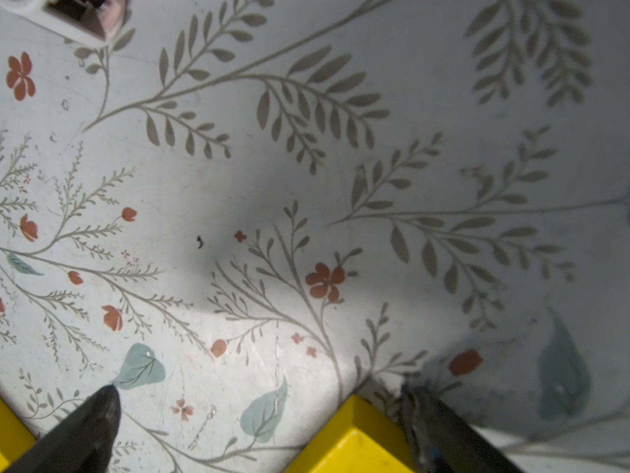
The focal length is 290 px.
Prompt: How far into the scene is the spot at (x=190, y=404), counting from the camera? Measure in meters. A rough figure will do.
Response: 0.12 m

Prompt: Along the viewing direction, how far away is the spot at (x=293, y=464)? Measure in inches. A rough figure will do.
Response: 4 in

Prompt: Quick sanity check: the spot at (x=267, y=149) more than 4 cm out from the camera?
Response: Yes

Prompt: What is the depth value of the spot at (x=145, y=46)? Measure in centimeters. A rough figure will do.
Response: 9 cm

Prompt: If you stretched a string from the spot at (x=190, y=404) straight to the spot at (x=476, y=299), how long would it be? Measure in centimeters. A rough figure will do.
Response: 11 cm

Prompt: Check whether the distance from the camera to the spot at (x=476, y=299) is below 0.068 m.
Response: No

